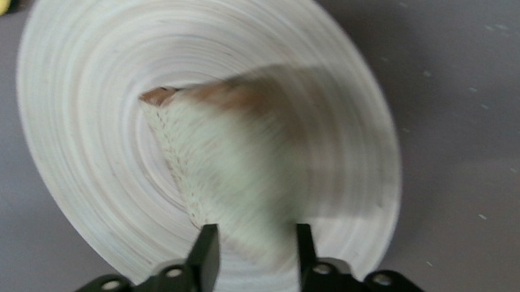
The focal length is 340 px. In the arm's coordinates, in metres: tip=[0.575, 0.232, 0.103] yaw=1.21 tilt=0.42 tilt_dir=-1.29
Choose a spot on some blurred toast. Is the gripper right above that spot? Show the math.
Blurred toast: at (232, 169)
Where the gripper would land: (263, 229)
Gap right in the image ≈ -0.018 m
Gap up in the image ≈ 0.028 m
Image right, in the arm's axes = (cos(yaw), sin(yaw)) = (cos(1.21), sin(1.21)) = (0.353, 0.936)
Image up, in the arm's axes = (-sin(yaw), cos(yaw)) = (-0.936, 0.353)
Move = gap right × image right + gap up × image up = -0.018 × (0.353, 0.936) + 0.028 × (-0.936, 0.353) = (-0.033, -0.007) m
Goal = tip + move = (0.575, 0.232) + (-0.033, -0.007) = (0.542, 0.225) m
Distance to move = √((-0.033)² + (-0.007)²) = 0.034 m
Lined up (within 0.02 m)? 0.034 ≥ 0.02, so no
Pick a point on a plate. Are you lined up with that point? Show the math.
Plate: at (92, 64)
Where the gripper would land: (263, 229)
Gap right in the image ≈ -0.166 m
Gap up in the image ≈ 0.061 m
Image right, in the arm's axes = (cos(yaw), sin(yaw)) = (cos(1.21), sin(1.21)) = (0.353, 0.936)
Image up, in the arm's axes = (-sin(yaw), cos(yaw)) = (-0.936, 0.353)
Move = gap right × image right + gap up × image up = -0.166 × (0.353, 0.936) + 0.061 × (-0.936, 0.353) = (-0.116, -0.134) m
Goal = tip + move = (0.575, 0.232) + (-0.116, -0.134) = (0.459, 0.098) m
Distance to move = √((-0.116)² + (-0.134)²) = 0.177 m
Lined up (within 0.02 m)? 0.177 ≥ 0.02, so no
